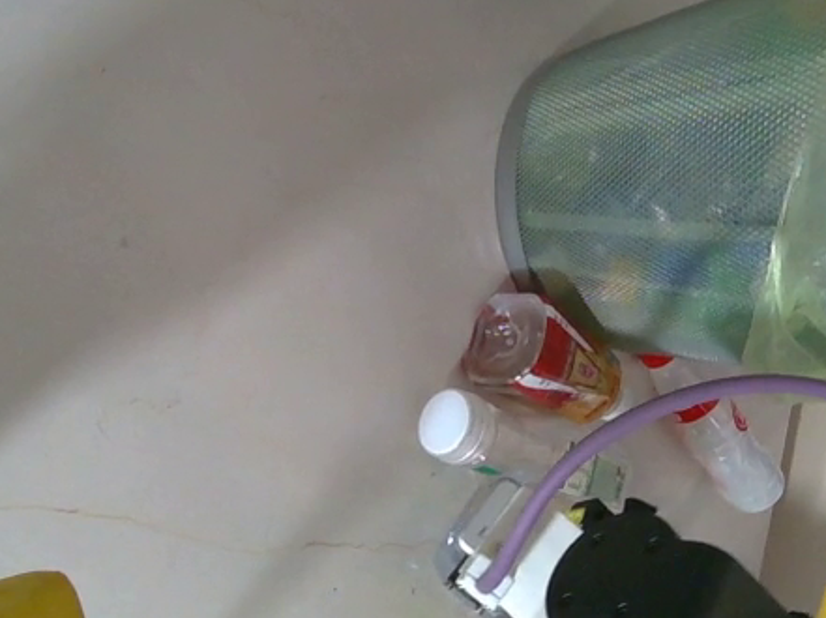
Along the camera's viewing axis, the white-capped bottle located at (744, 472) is 63 centimeters out.
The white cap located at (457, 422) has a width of 4 centimeters.
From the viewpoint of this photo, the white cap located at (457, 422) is 40 centimeters away.
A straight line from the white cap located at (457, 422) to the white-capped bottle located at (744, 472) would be 35 centimeters long.
